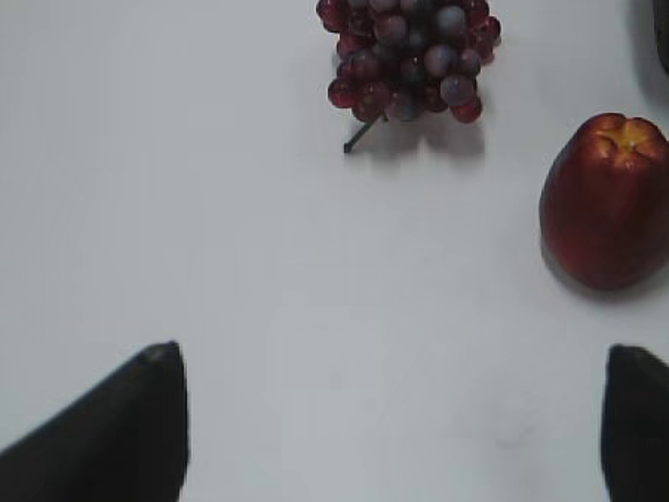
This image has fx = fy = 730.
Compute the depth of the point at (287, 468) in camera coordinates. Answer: Roughly 345 mm
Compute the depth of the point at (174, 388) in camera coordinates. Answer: Roughly 115 mm
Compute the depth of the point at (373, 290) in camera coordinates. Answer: Roughly 392 mm
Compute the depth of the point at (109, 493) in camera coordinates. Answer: Roughly 95 mm
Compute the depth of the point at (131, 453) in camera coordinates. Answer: Roughly 101 mm
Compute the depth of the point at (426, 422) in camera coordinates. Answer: Roughly 349 mm
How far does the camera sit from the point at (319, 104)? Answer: Roughly 476 mm
